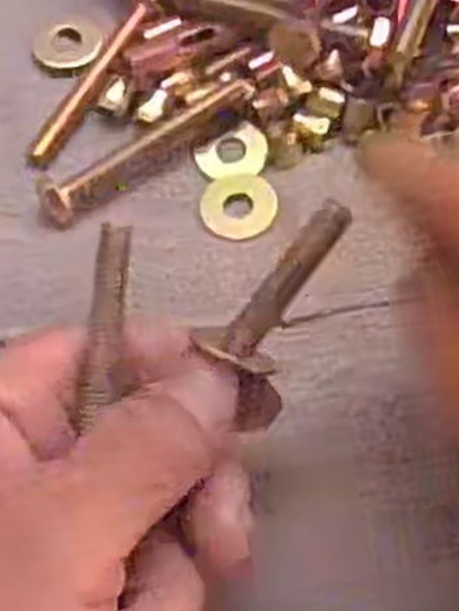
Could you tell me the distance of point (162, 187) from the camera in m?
0.293

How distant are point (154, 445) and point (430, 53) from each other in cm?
15.5

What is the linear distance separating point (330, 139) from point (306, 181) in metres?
0.015

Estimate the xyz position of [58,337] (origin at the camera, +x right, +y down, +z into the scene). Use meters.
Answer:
(-0.036, 0.007, 0.229)

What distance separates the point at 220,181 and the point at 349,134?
3.9 cm

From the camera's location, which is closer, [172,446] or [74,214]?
[172,446]

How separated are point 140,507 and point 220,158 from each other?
0.123 meters

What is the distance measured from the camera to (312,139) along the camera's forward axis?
0.295 meters

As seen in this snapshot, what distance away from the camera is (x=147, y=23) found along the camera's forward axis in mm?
306

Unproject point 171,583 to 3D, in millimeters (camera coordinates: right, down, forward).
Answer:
(-11, 55, 218)

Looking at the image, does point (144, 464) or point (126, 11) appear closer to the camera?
point (144, 464)

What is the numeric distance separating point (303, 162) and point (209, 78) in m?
0.036

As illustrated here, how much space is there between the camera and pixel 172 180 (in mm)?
295

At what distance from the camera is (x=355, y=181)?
292mm

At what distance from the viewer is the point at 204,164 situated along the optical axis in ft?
0.974

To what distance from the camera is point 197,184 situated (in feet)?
0.966

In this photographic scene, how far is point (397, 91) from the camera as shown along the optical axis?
29.8 centimetres

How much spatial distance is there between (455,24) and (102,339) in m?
0.156

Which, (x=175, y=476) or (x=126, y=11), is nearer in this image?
(x=175, y=476)

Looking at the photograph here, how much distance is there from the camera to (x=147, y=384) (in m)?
0.218

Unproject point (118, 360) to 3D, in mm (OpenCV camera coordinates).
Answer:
(-22, 11, 220)
